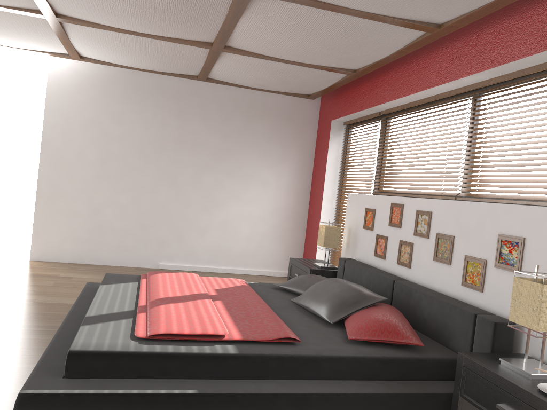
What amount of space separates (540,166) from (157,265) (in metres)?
4.48

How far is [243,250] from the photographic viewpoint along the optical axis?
247 inches

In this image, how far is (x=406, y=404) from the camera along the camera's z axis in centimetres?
237

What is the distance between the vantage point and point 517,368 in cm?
217

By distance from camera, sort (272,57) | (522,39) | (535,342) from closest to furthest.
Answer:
(535,342), (522,39), (272,57)

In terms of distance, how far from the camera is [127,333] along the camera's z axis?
8.00 feet

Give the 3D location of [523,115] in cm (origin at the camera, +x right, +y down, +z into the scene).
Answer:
(167, -60, 316)

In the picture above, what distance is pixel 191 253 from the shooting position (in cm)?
610

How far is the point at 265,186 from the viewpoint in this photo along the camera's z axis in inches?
248

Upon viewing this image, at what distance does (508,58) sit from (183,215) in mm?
4159

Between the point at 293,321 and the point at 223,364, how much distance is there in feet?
2.70

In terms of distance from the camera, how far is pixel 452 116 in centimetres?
382

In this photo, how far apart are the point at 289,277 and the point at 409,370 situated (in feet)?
8.89

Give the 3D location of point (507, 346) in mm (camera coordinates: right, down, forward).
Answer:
(1246, 753, 2526)

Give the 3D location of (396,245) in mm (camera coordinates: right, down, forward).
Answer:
(1017, 339, 3930)

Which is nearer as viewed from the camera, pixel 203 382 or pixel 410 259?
pixel 203 382

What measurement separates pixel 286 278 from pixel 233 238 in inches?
35.1

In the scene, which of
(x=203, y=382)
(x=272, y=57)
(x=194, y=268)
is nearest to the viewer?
(x=203, y=382)

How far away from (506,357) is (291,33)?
261 centimetres

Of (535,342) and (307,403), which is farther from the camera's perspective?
(535,342)

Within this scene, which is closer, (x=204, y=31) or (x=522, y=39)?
(x=522, y=39)

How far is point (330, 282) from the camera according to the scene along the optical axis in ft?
11.2

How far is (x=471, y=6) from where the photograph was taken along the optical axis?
2863 mm
